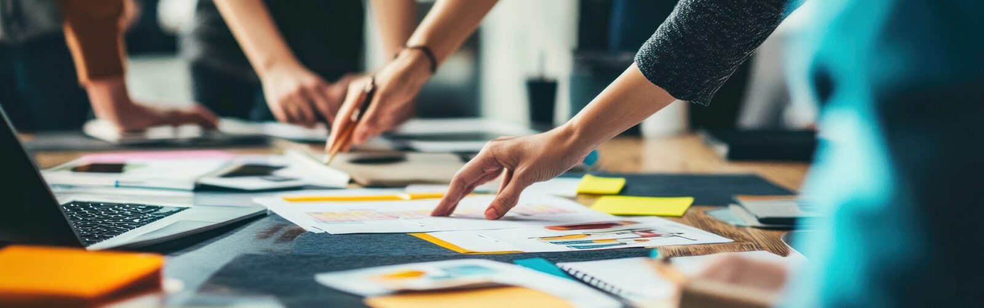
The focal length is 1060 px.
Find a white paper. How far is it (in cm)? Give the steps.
Position in the image: (423, 220)
Edges: (258, 202), (615, 217)
Size in pixels = √((615 − 258)² + (217 − 202)²) = 357 px
Actual size ≈ 29.9 cm
Depth = focal length × actual size ÷ size in pixels = 1060 × 29.9 ÷ 357 = 88.8 cm
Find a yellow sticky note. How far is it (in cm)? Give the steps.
Position in the image: (642, 206)
Edges: (591, 204), (692, 203)
Size in pixels = √((692 − 591)² + (204 − 203)²) = 101 px
Actual size ≈ 9.1 cm
Depth = focal length × actual size ÷ size in pixels = 1060 × 9.1 ÷ 101 = 95.5 cm
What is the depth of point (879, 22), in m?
0.508
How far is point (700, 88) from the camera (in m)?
0.808
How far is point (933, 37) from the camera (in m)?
0.508
